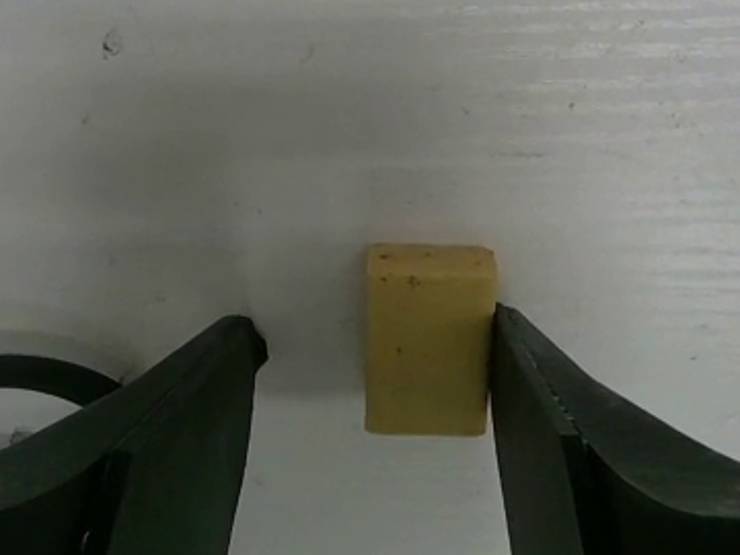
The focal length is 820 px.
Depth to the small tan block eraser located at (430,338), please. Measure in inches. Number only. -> 5.6
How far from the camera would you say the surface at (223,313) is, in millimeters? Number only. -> 150
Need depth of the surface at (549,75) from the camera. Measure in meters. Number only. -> 0.129
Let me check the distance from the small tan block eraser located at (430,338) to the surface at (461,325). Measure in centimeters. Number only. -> 0.6
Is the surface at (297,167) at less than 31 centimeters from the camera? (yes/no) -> Yes
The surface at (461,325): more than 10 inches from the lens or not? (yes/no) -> No
